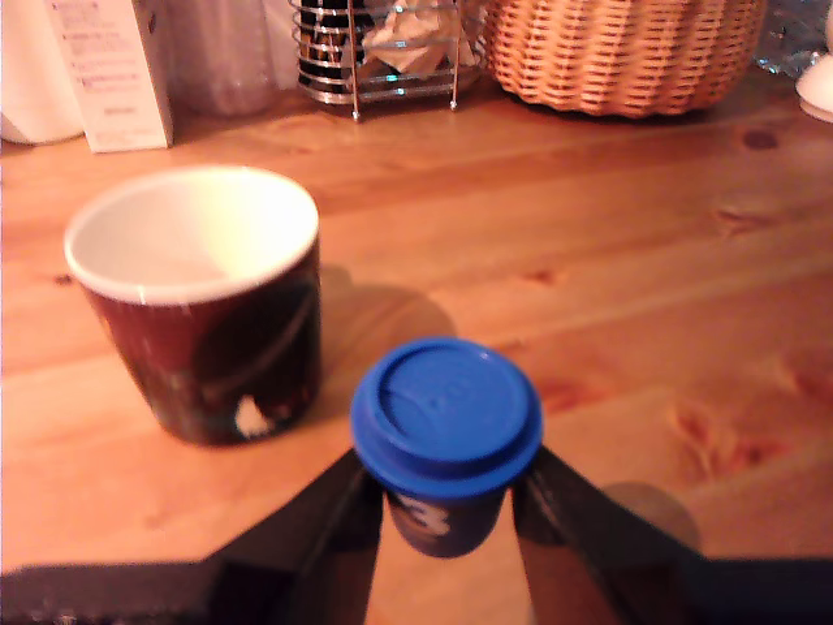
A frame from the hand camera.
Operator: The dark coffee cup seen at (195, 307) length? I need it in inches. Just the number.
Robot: 4.2
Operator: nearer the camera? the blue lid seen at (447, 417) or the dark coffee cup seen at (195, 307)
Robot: blue lid
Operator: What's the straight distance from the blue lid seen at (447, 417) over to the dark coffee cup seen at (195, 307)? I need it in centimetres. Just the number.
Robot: 10.3
